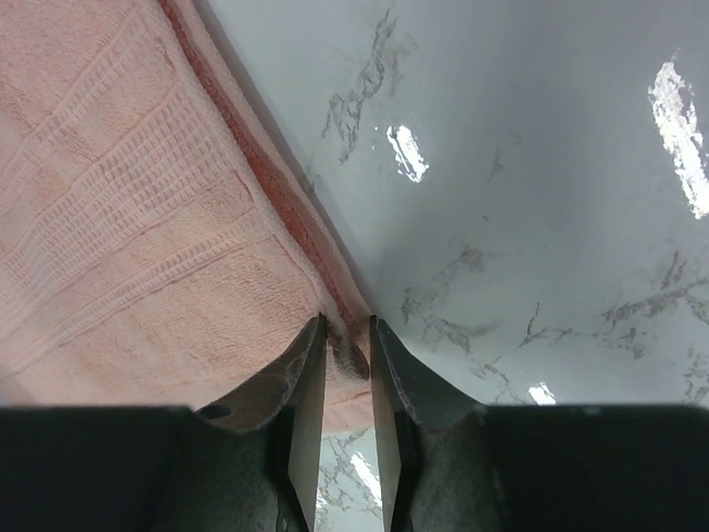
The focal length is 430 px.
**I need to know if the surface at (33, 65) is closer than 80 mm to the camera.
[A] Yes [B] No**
[B]

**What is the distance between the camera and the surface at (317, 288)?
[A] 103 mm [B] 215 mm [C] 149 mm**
[C]

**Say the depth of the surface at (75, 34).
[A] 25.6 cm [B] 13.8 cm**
[B]

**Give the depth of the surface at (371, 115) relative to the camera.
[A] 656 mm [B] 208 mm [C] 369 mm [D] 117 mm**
[D]

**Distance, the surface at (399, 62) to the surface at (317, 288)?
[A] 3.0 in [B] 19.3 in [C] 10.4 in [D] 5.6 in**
[A]

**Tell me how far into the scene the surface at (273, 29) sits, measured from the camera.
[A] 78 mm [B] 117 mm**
[B]

